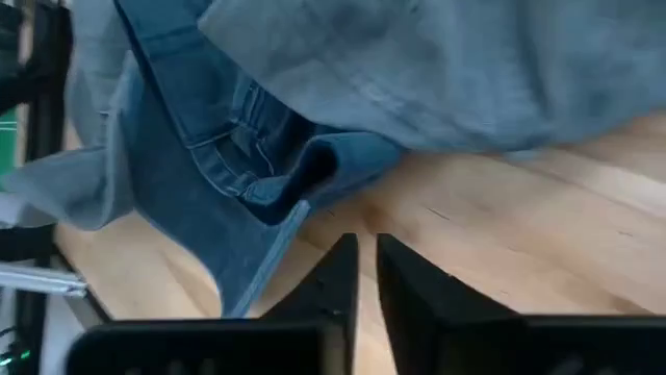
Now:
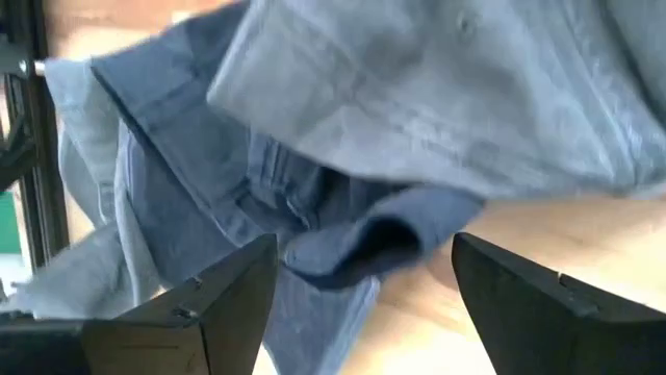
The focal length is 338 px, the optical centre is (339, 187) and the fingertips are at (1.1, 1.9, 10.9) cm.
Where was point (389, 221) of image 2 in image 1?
[324, 148]
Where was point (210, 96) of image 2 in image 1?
[204, 18]
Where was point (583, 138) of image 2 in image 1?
[483, 105]
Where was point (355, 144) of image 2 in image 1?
[317, 94]
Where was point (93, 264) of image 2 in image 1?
[79, 171]
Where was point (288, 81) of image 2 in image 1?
[265, 26]
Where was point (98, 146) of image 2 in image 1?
[104, 78]
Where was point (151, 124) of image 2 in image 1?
[152, 53]
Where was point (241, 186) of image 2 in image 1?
[222, 129]
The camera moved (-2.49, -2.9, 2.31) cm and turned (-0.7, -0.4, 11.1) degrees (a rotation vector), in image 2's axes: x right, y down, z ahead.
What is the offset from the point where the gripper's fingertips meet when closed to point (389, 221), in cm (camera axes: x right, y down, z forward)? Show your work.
Same point in image 1: (324, 148)
Lens distortion: small
Without the rotation = (324, 148) rotated by (0.7, 0.4, -11.1) degrees = (319, 147)
Disparity in y = 147 − 221 = -74 px
Pixels from centre = 147 − 187 = -40 px
Depth = (focal length × move down − pixels from centre × move ahead) / disparity = (338 × (-2.9) − (-40) × 2.31) / (-74) = (-980.2 − (-92.4)) / (-74) = -887.8 / (-74) = 12.0 cm
Right of the camera = (x − centre x) × depth / focal length = (389 − 339) × 12.0 / 338 = 1.8 cm
Down from the camera = (y − centre y) × depth / focal length = (221 − 187) × 12.0 / 338 = 1.2 cm
Offset = (right, down, depth) − fingertips = (1.8, 1.2, 12.0) − (1.1, 1.9, 10.9) = (0.7, -0.7, 1.1) cm
Between the fingers? maybe
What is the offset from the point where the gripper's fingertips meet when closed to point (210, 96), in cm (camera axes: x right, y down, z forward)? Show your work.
Same point in image 1: (204, 18)
Lens distortion: small
Without the rotation = (204, 18) rotated by (0.7, 0.4, -11.1) degrees = (176, 42)
Disparity in y = 42 − 96 = -54 px
Pixels from centre = 42 − 187 = -145 px
Depth = (focal length × move down − pixels from centre × move ahead) / disparity = (338 × (-2.9) − (-145) × 2.31) / (-54) = (-980.2 − (-334.95)) / (-54) = -645.25 / (-54) = 11.9 cm
Right of the camera = (x − centre x) × depth / focal length = (210 − 339) × 11.9 / 338 = -4.5 cm
Down from the camera = (y − centre y) × depth / focal length = (96 − 187) × 11.9 / 338 = -3.2 cm
Offset = (right, down, depth) − fingertips = (-4.5, -3.2, 11.9) − (1.1, 1.9, 10.9) = (-5.6, -5.1, 1.0) cm
Between the fingers? no
